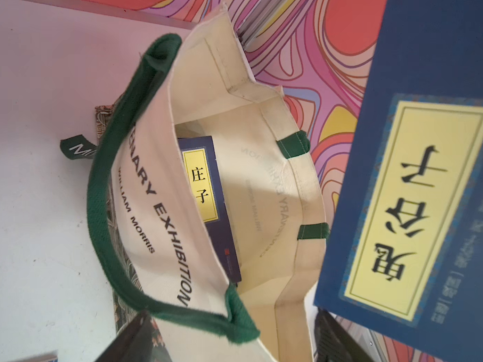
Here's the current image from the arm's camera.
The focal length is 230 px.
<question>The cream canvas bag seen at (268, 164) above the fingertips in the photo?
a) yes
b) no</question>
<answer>a) yes</answer>
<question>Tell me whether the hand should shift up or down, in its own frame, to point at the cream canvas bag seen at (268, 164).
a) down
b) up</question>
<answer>a) down</answer>
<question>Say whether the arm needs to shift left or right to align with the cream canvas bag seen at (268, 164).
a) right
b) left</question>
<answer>a) right</answer>
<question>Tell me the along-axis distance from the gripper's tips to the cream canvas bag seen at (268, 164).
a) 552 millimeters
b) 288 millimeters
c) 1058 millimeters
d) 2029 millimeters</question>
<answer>b) 288 millimeters</answer>
